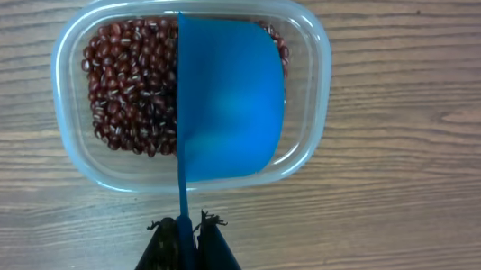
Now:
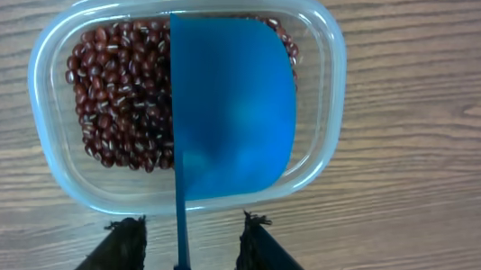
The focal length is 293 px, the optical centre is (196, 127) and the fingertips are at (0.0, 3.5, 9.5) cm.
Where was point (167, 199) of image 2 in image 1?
[167, 180]
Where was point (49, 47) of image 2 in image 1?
[70, 38]
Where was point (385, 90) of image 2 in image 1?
[370, 94]
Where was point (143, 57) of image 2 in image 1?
[152, 50]
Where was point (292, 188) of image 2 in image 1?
[279, 176]
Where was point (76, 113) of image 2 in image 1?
[88, 99]
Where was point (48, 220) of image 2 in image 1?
[52, 200]
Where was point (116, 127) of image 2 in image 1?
[124, 113]
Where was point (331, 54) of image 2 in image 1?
[318, 58]
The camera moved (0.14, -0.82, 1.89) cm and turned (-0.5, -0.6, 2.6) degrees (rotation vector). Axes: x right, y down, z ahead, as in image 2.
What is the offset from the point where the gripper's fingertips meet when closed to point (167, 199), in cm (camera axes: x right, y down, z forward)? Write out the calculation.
Match in image 1: (167, 180)
Lens distortion: small
Corrected for the turn = (167, 180) rotated by (0.5, 0.6, -2.6) degrees = (173, 179)
Parallax in y = 179 - 199 = -20 px
Pixels from centre = 179 - 127 = 52 px
Depth = (focal length * move down - pixels from centre * move ahead) / parallax = (293 * (-0.82) - 52 * 1.89) / (-20) = (-240.26 - 98.28) / (-20) = -338.54 / (-20) = 16.9 cm
Right of the camera = (x - centre x) * depth / focal length = (167 - 196) * 16.9 / 293 = -1.7 cm
Down from the camera = (y - centre y) * depth / focal length = (199 - 127) * 16.9 / 293 = 4.2 cm
From the fingertips = (right, down, depth) - fingertips = (-1.7, 4.2, 16.9) - (0.0, 3.5, 9.5) = (-1.7, 0.7, 7.4) cm
Between the fingers? no
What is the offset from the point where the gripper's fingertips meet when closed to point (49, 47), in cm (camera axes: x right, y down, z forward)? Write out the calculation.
Match in image 1: (70, 38)
Lens distortion: small
Corrected for the turn = (70, 38) rotated by (0.5, 0.6, -2.6) degrees = (69, 41)
Parallax in x = 69 - 49 = 20 px
Pixels from centre = 69 - 196 = -127 px
Depth = (focal length * move right - pixels from centre * move ahead) / parallax = (293 * 0.14 - (-127) * 1.89) / 20 = (41.02 - (-240.03)) / 20 = 281.05 / 20 = 14.1 cm
Right of the camera = (x - centre x) * depth / focal length = (49 - 196) * 14.1 / 293 = -7.1 cm
Down from the camera = (y - centre y) * depth / focal length = (47 - 127) * 14.1 / 293 = -3.8 cm
From the fingertips = (right, down, depth) - fingertips = (-7.1, -3.8, 14.1) - (0.0, 3.5, 9.5) = (-7.1, -7.3, 4.6) cm
Between the fingers? no
